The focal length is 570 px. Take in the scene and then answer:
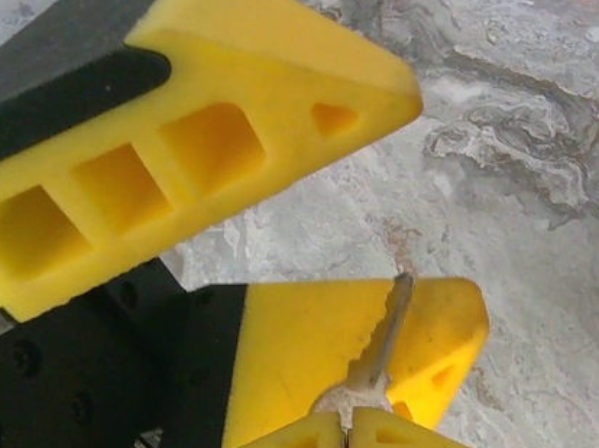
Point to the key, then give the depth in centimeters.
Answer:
(381, 340), 11.3 centimeters

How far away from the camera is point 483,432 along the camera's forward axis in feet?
0.810

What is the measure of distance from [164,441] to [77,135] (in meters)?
0.071

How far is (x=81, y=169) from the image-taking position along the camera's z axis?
7.0 cm

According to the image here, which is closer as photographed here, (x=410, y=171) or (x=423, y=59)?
(x=410, y=171)

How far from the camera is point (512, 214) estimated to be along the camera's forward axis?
28.2 centimetres

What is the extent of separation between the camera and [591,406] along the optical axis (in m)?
0.225

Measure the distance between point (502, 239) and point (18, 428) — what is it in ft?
0.783

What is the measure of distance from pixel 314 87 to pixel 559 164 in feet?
0.799

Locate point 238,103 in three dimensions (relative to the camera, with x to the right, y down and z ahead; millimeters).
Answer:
(-7, -15, 70)

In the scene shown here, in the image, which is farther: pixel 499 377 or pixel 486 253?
pixel 486 253

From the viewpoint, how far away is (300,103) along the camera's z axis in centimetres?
7.2

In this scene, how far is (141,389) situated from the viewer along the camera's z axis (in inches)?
4.78

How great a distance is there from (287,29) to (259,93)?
0.013 meters

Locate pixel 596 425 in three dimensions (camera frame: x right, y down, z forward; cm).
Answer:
(12.1, 8.3, 22.1)

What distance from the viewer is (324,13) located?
0.451 m

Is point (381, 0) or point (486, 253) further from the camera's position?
point (381, 0)

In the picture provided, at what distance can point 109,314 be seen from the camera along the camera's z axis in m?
0.120
